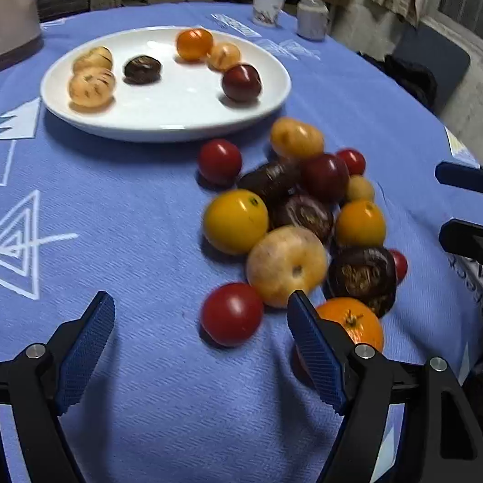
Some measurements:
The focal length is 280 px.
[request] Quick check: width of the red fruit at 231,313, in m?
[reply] 0.032 meters
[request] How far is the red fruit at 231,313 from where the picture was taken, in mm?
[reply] 124 millimeters
